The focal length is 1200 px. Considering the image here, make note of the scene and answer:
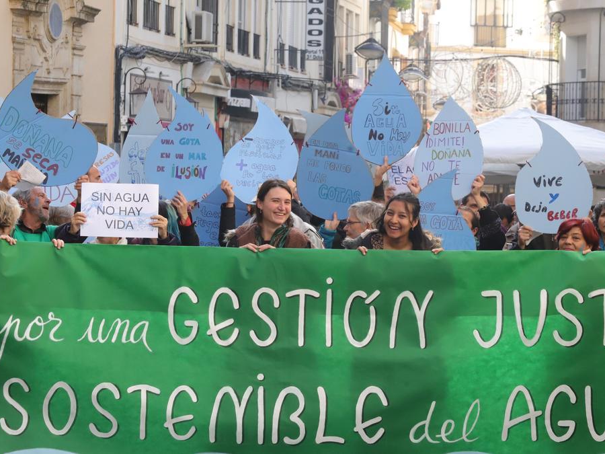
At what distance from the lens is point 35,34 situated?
20601 mm

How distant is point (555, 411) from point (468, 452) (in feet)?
1.49

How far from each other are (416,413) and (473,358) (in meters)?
0.38

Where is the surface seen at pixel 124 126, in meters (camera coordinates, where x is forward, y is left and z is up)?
(23.99, 3.56, 2.01)

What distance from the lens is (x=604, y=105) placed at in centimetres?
3315

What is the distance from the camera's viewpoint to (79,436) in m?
5.44

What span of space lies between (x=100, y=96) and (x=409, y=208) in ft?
58.8

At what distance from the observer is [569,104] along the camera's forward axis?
34408mm

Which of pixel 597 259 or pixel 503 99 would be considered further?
pixel 503 99

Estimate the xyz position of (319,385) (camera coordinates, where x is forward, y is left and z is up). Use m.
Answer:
(5.59, -0.08, -0.73)

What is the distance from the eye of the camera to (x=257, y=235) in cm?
695

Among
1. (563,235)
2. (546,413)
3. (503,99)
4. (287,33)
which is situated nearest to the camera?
(546,413)

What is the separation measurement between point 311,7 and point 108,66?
1319 cm

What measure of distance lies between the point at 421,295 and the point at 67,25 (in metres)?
17.6

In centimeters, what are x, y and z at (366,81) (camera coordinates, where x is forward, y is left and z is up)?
(5006, -264, 603)

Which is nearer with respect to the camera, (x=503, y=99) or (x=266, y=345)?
(x=266, y=345)

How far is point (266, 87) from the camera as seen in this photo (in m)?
34.3

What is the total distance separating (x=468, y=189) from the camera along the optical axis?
8.72m

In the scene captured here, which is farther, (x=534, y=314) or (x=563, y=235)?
(x=563, y=235)

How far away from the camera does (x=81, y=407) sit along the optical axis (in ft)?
17.9

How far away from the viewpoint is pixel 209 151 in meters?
8.03

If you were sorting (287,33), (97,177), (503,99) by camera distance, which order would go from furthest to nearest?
(503,99), (287,33), (97,177)

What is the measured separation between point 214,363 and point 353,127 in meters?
3.75
